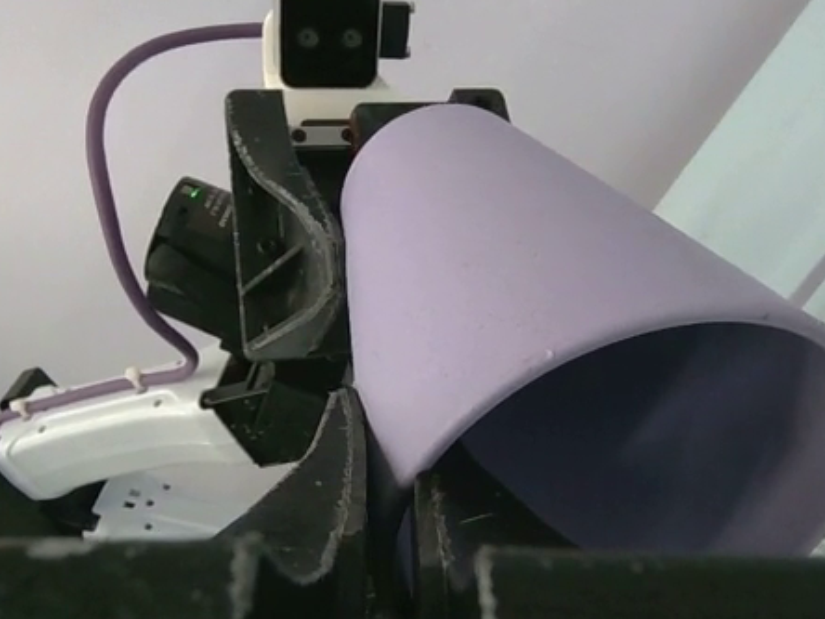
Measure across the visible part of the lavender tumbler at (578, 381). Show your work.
True size: about 12.1 cm
Edge pixels: (346, 238), (824, 533)
Apparent size = sqrt((824 - 346)^2 + (533 - 238)^2) = 562 px
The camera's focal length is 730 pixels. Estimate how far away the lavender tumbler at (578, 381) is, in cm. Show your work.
Depth = focal length * true size / apparent size = 730 * 12.1 / 562 = 15.7 cm
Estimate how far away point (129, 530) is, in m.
0.514
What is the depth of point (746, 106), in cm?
71.5
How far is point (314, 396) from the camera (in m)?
0.371
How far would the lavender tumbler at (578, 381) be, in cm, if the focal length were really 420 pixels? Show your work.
Depth = focal length * true size / apparent size = 420 * 12.1 / 562 = 9.0 cm
